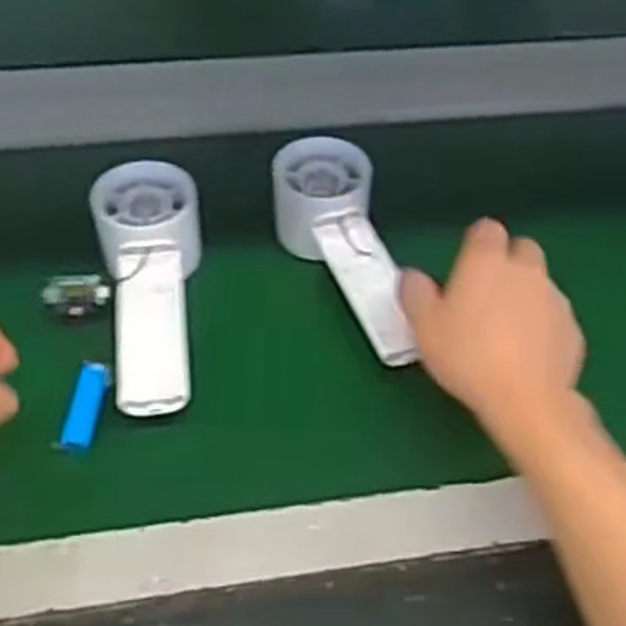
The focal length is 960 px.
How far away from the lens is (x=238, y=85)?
757mm

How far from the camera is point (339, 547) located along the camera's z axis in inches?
18.93

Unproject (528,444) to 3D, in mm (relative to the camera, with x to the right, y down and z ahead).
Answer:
(96, 59, 424)

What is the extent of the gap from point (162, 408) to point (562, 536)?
0.708 ft

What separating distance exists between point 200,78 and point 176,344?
0.316 meters

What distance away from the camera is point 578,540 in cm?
39.5

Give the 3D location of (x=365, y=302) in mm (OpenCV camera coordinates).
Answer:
(30, -6, 545)

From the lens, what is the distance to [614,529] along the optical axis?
0.383m

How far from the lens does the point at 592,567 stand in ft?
1.268

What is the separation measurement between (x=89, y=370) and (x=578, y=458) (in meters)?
0.269

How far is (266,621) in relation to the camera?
1.465 feet

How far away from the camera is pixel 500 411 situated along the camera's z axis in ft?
1.438

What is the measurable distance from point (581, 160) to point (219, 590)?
1.428 feet

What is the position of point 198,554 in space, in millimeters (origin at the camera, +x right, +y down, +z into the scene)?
(-54, 116, 474)

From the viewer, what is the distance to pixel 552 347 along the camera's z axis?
0.453 metres

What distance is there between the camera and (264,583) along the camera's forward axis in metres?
0.455
